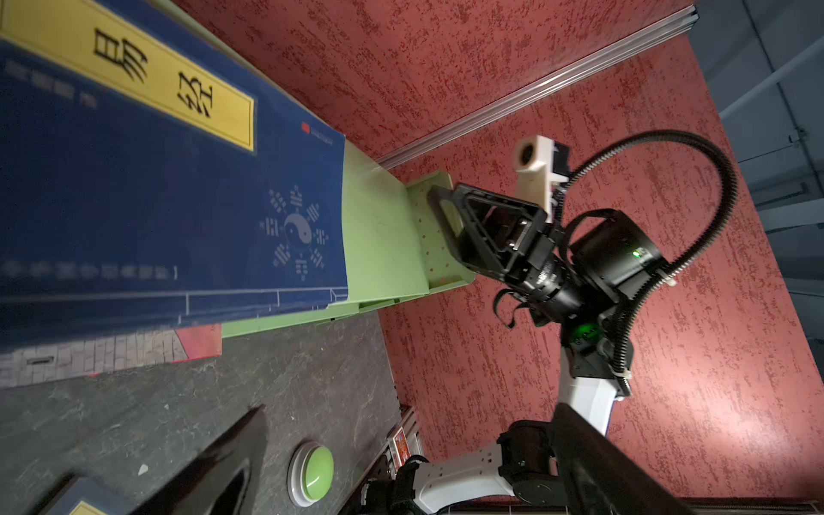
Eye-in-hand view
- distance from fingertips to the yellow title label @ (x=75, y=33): 0.178 m
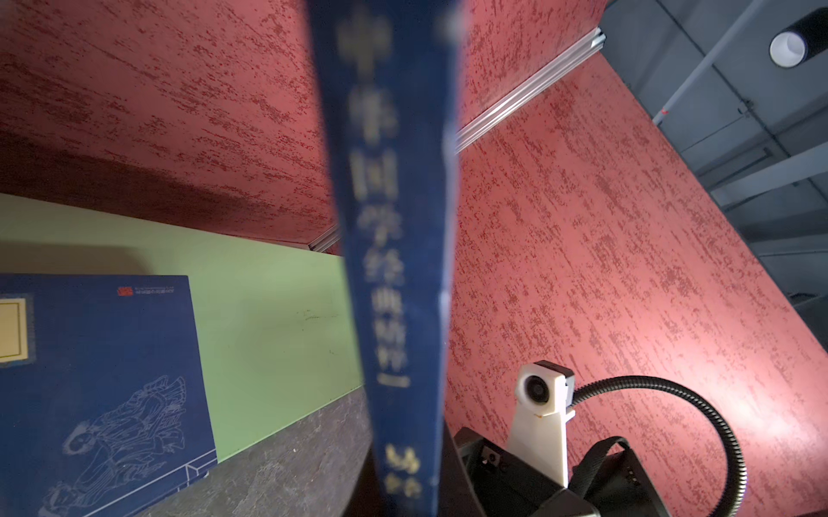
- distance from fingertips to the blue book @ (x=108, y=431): 0.181 m
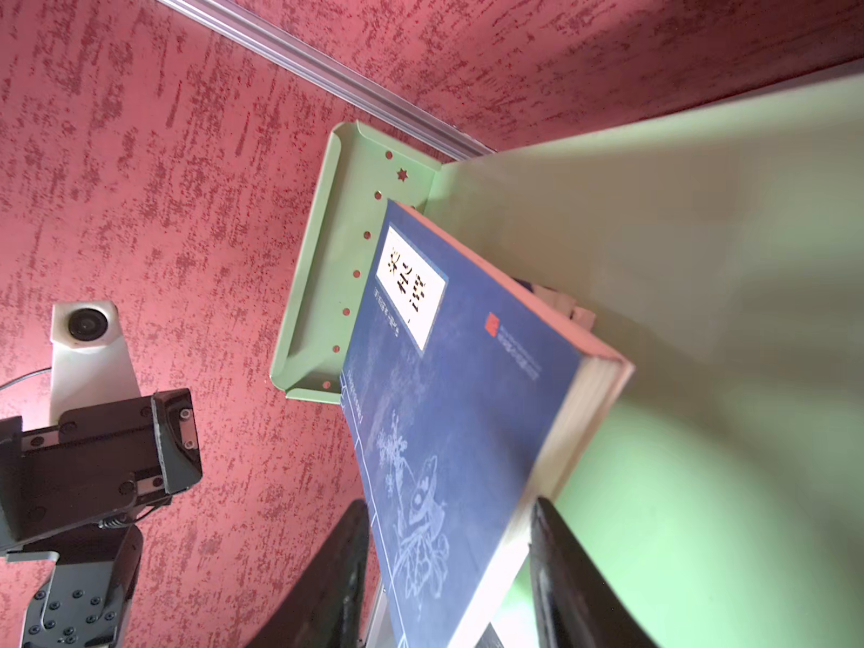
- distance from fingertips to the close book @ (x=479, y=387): 0.037 m
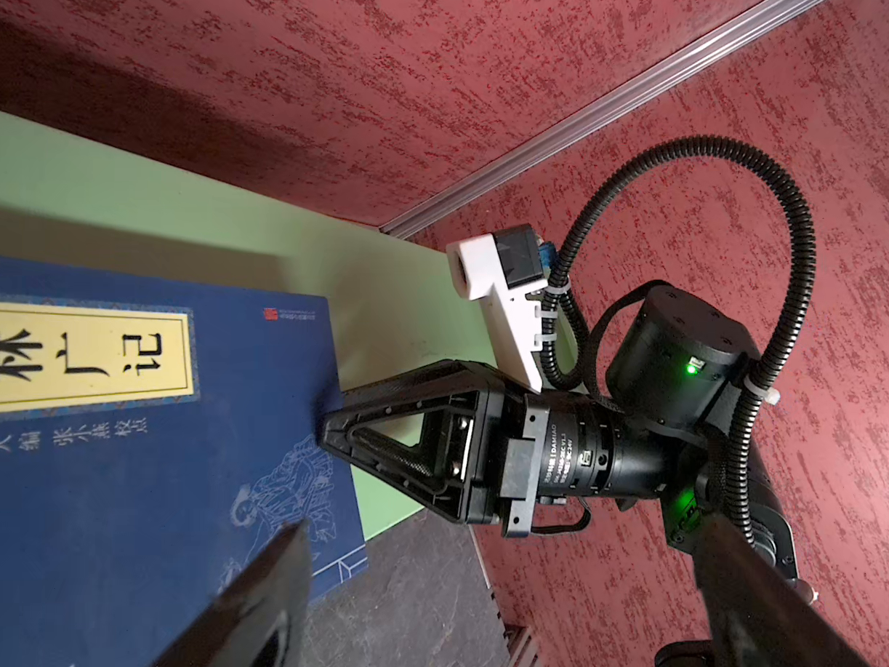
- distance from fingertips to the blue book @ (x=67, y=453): 0.144 m
